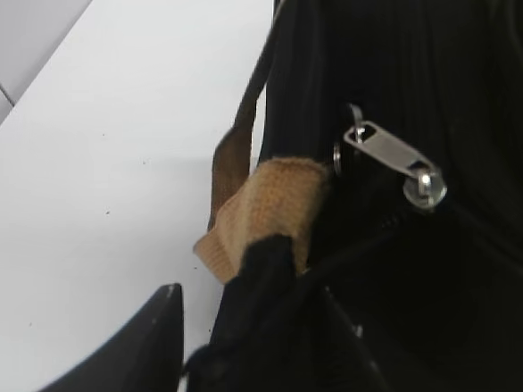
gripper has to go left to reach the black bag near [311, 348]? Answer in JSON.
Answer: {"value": false}
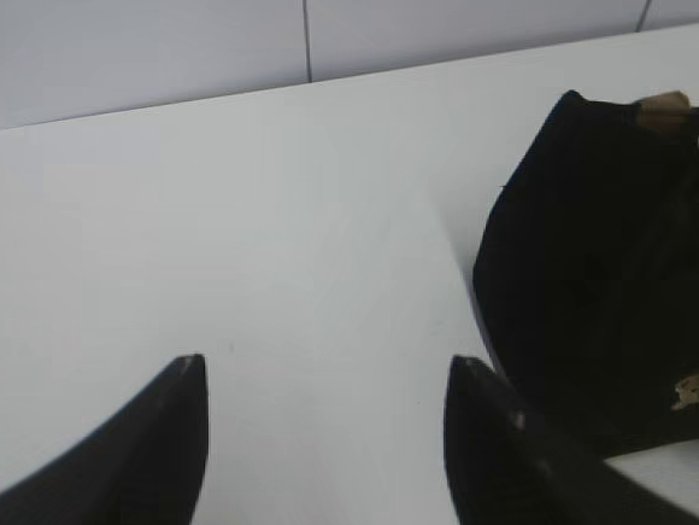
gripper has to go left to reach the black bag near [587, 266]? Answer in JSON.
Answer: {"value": false}
